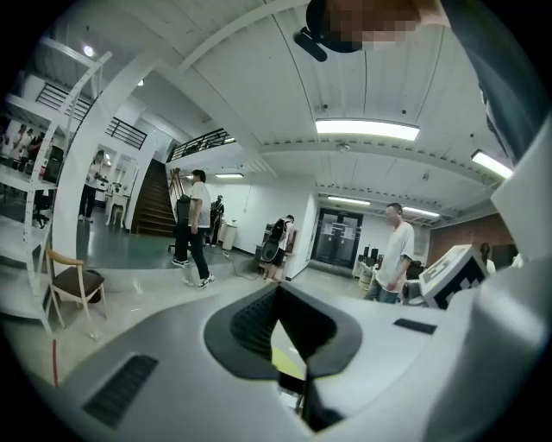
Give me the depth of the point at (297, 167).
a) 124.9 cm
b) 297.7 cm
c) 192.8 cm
b

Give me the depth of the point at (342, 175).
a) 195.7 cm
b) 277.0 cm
b

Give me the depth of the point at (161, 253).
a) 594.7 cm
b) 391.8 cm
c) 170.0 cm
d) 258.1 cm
c

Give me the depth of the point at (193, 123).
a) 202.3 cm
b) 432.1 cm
b

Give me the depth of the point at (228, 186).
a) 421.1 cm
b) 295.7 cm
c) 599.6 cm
a

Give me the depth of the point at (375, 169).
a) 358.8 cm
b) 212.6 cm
b

